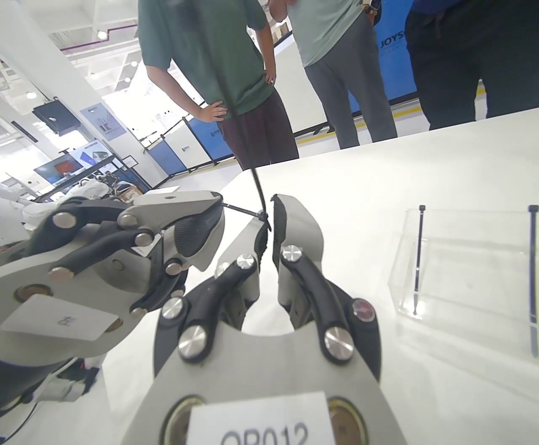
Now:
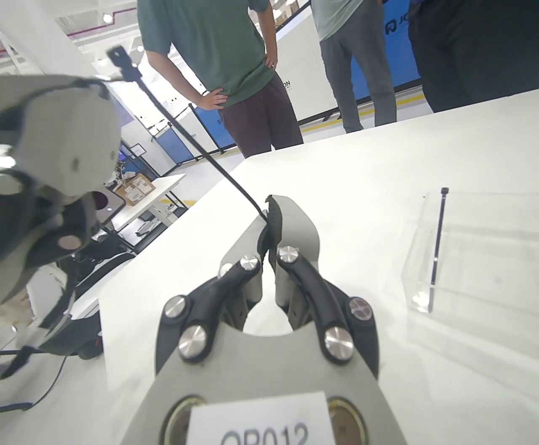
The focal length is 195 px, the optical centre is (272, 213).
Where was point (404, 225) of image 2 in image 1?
[390, 237]
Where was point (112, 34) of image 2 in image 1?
[106, 49]
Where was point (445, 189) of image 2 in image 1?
[423, 207]
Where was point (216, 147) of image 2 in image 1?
[209, 159]
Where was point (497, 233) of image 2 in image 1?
[469, 244]
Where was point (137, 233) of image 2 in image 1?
hidden
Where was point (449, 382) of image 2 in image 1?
[433, 377]
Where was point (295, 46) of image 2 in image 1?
[285, 65]
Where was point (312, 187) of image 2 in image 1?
[306, 201]
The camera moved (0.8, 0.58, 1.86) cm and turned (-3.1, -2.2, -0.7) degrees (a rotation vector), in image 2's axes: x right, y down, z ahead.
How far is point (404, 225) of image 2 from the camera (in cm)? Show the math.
Same point in image 1: (390, 237)
Lens distortion: small
Corrected for the turn = (390, 237) rotated by (3.1, 2.2, 0.7) degrees = (400, 228)
Disparity in x = 400 - 404 = -4 px, too small to triangulate
Estimated depth ≈ 20.6 cm
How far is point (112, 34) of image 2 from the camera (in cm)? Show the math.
Same point in image 1: (106, 49)
Lens distortion: too large to triangulate
Estimated depth ≈ 310.6 cm
